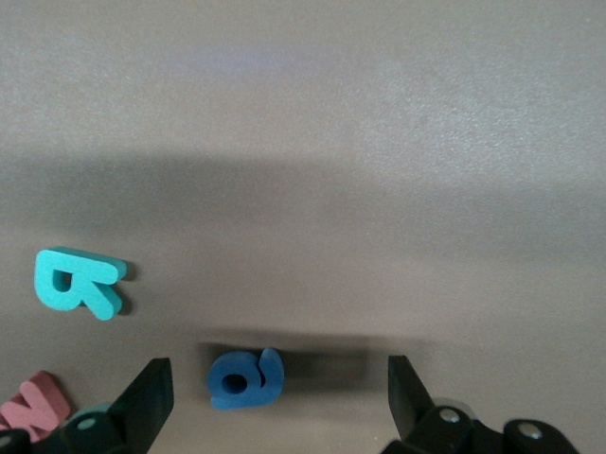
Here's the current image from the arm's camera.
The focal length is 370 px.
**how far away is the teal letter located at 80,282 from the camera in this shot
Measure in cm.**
15 centimetres, roughly.

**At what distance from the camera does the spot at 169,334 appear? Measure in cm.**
It's 16 centimetres away.

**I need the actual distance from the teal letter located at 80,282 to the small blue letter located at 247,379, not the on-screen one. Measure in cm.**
About 8 centimetres apart.

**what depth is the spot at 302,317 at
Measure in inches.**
Somewhere near 6 inches.

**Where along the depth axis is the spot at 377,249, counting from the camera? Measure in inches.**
6 inches.

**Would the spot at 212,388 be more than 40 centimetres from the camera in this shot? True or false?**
False

